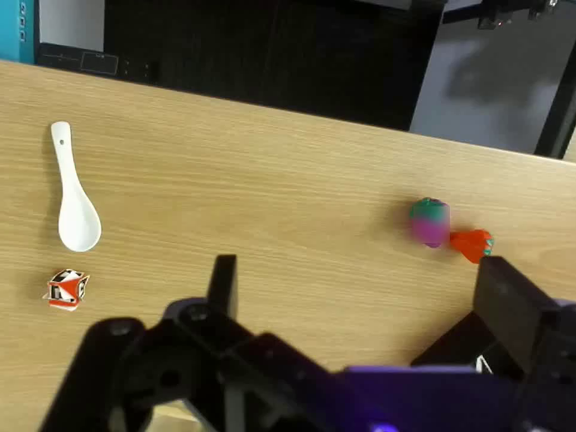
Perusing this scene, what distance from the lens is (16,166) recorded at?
474 mm

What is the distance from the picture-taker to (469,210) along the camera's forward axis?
0.60 metres

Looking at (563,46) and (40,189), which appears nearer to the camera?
(40,189)

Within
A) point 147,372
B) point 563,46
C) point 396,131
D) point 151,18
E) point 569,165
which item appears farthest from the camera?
point 151,18

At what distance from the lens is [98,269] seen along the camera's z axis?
53.1 cm

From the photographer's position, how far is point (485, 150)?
1.876 feet

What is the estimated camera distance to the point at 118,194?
505 millimetres

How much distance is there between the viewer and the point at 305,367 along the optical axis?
8.8 cm

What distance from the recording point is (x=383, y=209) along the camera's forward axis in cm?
57.3

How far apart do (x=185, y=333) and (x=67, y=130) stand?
42.8 cm

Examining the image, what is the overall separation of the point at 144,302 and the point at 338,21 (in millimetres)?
993

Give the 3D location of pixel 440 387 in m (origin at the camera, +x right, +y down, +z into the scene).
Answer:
(0.031, 0.036, 0.092)

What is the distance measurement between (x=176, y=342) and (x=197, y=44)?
3.970ft

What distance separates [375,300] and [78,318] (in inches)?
15.37

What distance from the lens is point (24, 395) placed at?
0.57 metres

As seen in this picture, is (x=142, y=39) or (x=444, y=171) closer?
(x=444, y=171)

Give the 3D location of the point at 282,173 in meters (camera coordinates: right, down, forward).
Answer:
(-0.007, -0.051, 0.533)
